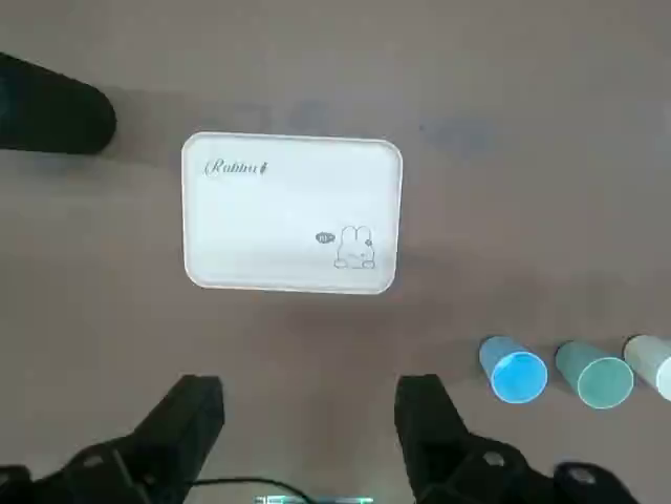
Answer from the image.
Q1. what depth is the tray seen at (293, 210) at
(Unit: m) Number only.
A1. 0.585

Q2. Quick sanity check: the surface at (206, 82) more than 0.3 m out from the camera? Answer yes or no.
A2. yes

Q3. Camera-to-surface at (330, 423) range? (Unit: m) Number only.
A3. 0.655

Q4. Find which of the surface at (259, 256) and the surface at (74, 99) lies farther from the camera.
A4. surface at (259, 256)

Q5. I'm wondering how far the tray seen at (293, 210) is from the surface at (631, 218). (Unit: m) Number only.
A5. 0.497

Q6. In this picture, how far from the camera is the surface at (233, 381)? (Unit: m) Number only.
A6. 0.639

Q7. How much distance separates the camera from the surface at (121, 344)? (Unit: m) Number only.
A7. 0.625

